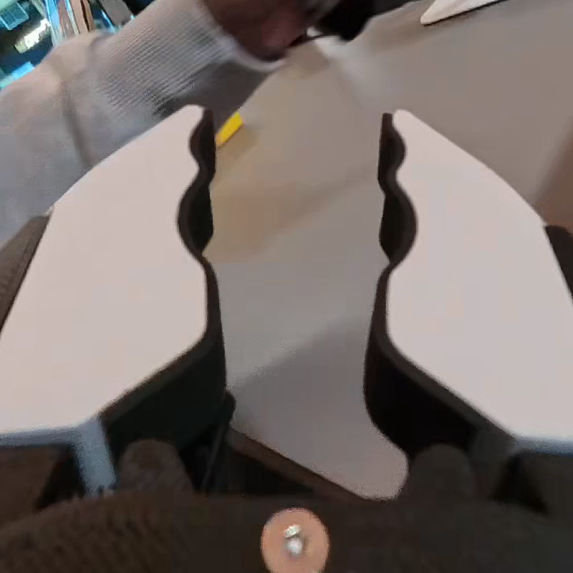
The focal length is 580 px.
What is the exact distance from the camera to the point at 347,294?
1.147 feet

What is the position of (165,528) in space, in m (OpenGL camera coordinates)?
(-0.011, -0.020, -0.058)

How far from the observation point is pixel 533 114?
0.36 meters

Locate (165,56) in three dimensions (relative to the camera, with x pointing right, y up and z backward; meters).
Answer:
(-0.063, 0.118, -0.279)

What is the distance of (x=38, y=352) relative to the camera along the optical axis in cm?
7.6

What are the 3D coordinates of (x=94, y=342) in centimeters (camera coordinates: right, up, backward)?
(-2.4, -0.6, -7.7)

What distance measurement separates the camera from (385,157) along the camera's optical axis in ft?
0.38

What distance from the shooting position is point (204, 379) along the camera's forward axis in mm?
78

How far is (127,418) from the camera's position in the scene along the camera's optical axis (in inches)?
2.80

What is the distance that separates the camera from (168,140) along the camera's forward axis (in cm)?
11.1

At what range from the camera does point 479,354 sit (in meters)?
0.08

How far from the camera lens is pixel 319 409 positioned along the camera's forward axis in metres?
0.30
